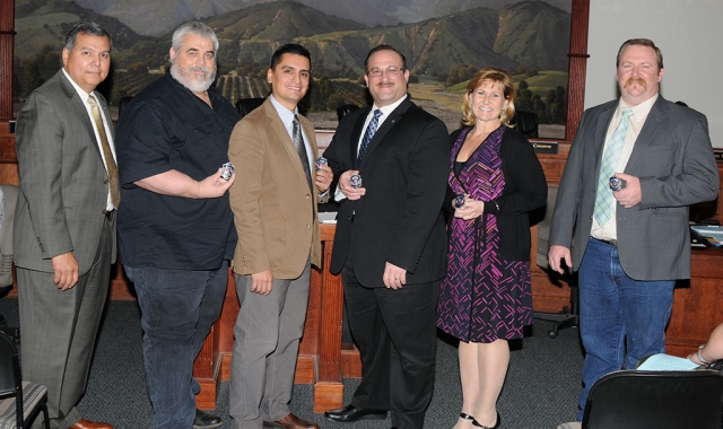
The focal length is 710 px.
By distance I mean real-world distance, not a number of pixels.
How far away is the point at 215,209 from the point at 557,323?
3.09m

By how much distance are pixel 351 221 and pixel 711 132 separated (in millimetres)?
5852

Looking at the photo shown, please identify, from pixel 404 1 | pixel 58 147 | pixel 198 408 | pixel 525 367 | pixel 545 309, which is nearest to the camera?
pixel 58 147

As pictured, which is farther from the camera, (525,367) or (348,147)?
(525,367)

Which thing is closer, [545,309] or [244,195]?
[244,195]

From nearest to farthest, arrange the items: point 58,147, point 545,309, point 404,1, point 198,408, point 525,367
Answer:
point 58,147
point 198,408
point 525,367
point 545,309
point 404,1

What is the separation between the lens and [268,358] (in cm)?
329

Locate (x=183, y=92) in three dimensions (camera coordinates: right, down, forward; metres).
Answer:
(-0.74, -0.51, 2.95)

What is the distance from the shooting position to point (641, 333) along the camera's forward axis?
124 inches

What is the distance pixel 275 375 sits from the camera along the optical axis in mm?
3312

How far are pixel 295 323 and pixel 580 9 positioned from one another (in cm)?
558

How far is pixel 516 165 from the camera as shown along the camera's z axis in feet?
10.1

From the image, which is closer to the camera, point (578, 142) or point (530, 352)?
point (578, 142)

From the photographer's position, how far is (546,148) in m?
6.18

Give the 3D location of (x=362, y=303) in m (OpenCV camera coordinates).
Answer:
(0.00, 0.42, 3.38)

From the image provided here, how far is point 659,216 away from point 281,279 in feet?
5.50

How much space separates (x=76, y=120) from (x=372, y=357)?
176 cm

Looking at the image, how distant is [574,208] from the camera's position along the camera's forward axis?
133 inches

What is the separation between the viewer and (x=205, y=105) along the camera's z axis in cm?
299

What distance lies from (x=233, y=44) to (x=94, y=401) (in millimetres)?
5244

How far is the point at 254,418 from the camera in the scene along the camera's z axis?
3.12 m

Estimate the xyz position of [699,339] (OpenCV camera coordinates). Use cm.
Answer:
(213, 79, 445)

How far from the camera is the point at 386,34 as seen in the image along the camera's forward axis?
8188 mm
